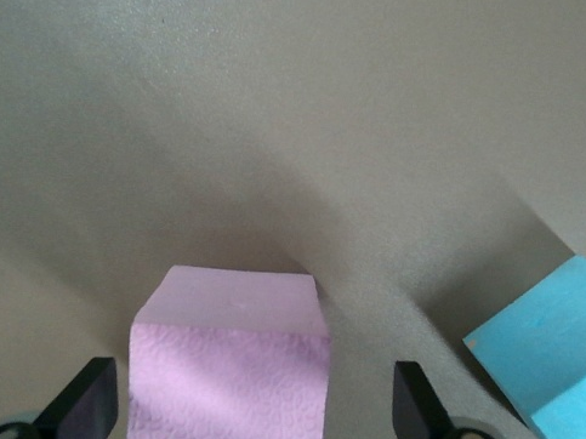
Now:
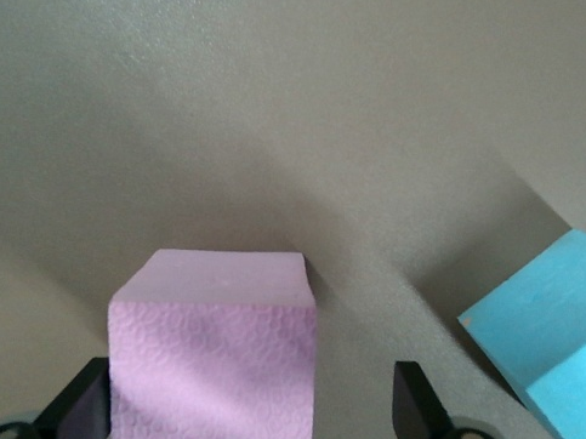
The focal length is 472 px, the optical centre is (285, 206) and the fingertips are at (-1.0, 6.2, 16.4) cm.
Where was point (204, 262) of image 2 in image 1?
[217, 279]
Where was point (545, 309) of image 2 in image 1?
[549, 336]
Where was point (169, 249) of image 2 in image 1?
[183, 265]
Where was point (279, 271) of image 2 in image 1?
[292, 295]
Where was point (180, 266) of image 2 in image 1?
[196, 285]
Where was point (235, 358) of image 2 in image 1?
[251, 382]
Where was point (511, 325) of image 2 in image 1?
[516, 349]
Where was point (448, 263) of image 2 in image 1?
[454, 287]
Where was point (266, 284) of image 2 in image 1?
[281, 309]
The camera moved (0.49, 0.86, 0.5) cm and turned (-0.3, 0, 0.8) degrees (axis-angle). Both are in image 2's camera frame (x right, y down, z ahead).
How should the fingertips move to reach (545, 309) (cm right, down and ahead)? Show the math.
Same point in image 1: (549, 336)
Lens distortion: small
Without the rotation = (549, 336) rotated by (0.3, 0, -0.8) degrees = (550, 330)
Shift in y = 330 − 309 = 21 px
Pixels from centre = 330 − 206 = 124 px
Depth = (focal length × move down − pixels from centre × move ahead) ÷ shift = (472 × 0.86 − 124 × 0.5) ÷ 21 = (405.92 − 62) ÷ 21 = 343.92 ÷ 21 = 16.4 cm
Right of the camera = (x − centre x) × depth ÷ focal length = (545 − 285) × 16.4 ÷ 472 = 9.0 cm
Down from the camera = (y − centre y) × depth ÷ focal length = (309 − 206) × 16.4 ÷ 472 = 3.6 cm
Offset = (right, down, depth) − fingertips = (9.0, 3.6, 16.4) − (-1.0, 6.2, 16.4) = (10.0, -2.6, 0.0) cm
Between the fingers? no
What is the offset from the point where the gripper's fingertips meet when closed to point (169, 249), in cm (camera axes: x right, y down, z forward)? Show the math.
Same point in image 1: (183, 265)
Lens distortion: small
Without the rotation = (183, 265) rotated by (0.3, 0, -0.8) degrees = (184, 264)
Shift in x = 184 − 169 = 15 px
Pixels from centre = 184 − 285 = -101 px
Depth = (focal length × move right − pixels from centre × move ahead) ÷ shift = (472 × 0.49 − (-101) × 0.5) ÷ 15 = (231.28 − (-50.5)) ÷ 15 = 281.78 ÷ 15 = 18.8 cm
Right of the camera = (x − centre x) × depth ÷ focal length = (169 − 285) × 18.8 ÷ 472 = -4.6 cm
Down from the camera = (y − centre y) × depth ÷ focal length = (249 − 206) × 18.8 ÷ 472 = 1.7 cm
Offset = (right, down, depth) − fingertips = (-4.6, 1.7, 18.8) − (-1.0, 6.2, 16.4) = (-3.6, -4.5, 2.4) cm
Between the fingers? no
